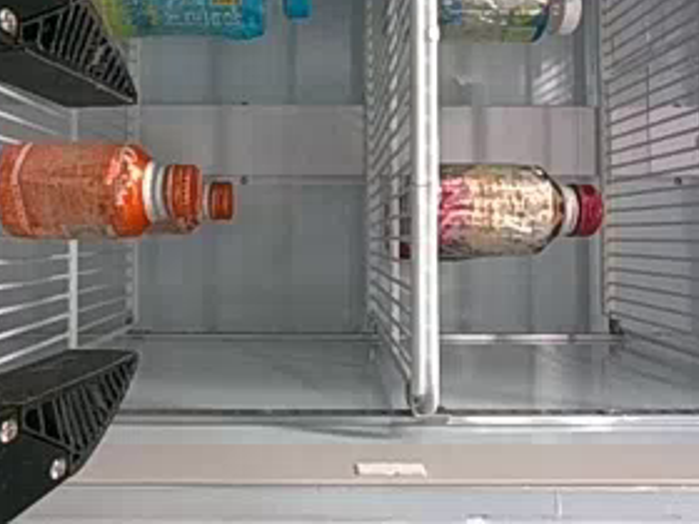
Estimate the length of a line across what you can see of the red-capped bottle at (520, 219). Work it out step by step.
Actual size ≈ 6.0 cm
Opposite edges: (520, 165), (520, 253)
Apparent size = 253 - 165 = 88 px
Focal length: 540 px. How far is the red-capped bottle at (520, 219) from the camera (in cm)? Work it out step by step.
Depth = focal length * actual size / apparent size = 540 * 6.0 / 88 = 36.8 cm
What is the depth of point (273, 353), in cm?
54.9
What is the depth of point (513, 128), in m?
0.652
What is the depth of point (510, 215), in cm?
36.4
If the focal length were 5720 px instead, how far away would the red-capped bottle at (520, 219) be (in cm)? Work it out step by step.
Depth = focal length * actual size / apparent size = 5720 * 6.0 / 88 = 390.0 cm
